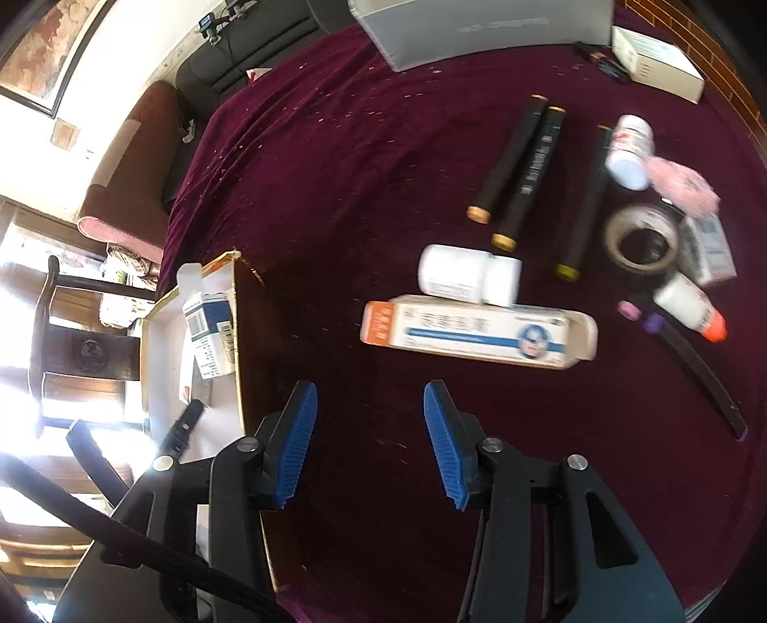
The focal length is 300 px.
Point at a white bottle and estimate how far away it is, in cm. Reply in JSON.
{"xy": [456, 273], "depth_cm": 16.0}
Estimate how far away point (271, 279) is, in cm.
27.3
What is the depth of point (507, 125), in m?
0.189
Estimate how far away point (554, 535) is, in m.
0.050
